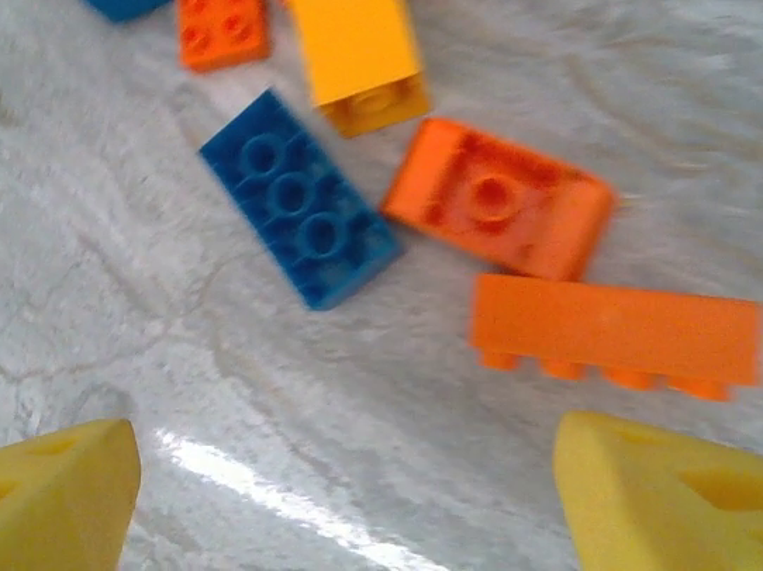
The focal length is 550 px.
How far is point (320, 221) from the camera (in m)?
0.163
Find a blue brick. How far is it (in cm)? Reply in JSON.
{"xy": [299, 199], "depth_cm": 17.0}
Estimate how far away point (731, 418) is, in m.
0.147
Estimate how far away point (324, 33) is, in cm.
16.0
